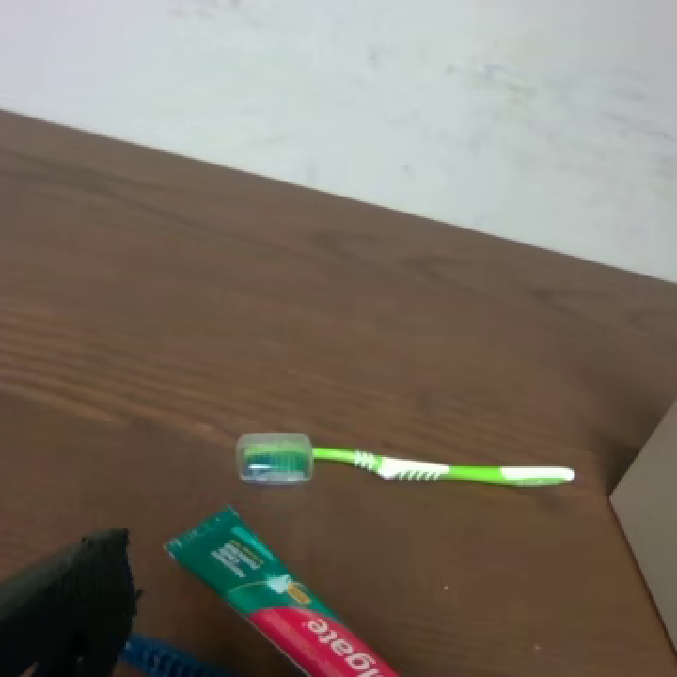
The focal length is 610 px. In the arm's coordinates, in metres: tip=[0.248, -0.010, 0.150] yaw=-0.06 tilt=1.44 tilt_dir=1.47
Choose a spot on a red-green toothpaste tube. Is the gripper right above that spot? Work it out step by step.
Red-green toothpaste tube: at (217, 548)
Where the gripper would land: below the picture
Gap right in the picture ≈ -0.040 m
Gap up in the picture ≈ 0.103 m
Picture right, in the arm's axes = (cos(yaw), sin(yaw)) = (cos(-0.06), sin(-0.06)) = (0.998, -0.060)
Picture up, in the arm's axes = (-sin(yaw), cos(yaw)) = (0.060, 0.998)
Move = gap right × picture right + gap up × picture up = -0.040 × (0.998, -0.060) + 0.103 × (0.060, 0.998) = (-0.034, 0.105) m
Goal = tip + move = (0.248, -0.010) + (-0.034, 0.105) = (0.214, 0.095) m
Distance to move = √((-0.034)² + 0.105²) = 0.110 m
Lined up (within 0.02 m)? 0.110 ≥ 0.02, so no
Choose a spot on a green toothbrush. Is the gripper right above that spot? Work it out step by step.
Green toothbrush: at (277, 454)
Where the gripper would land: below the picture
Gap right in the picture ≈ -0.026 m
Gap up in the picture ≈ 0.161 m
Picture right, in the arm's axes = (cos(yaw), sin(yaw)) = (cos(-0.06), sin(-0.06)) = (0.998, -0.060)
Picture up, in the arm's axes = (-sin(yaw), cos(yaw)) = (0.060, 0.998)
Move = gap right × picture right + gap up × picture up = -0.026 × (0.998, -0.060) + 0.161 × (0.060, 0.998) = (-0.016, 0.162) m
Goal = tip + move = (0.248, -0.010) + (-0.016, 0.162) = (0.232, 0.152) m
Distance to move = √((-0.016)² + 0.162²) = 0.163 m
Lined up (within 0.02 m)? 0.163 ≥ 0.02, so no
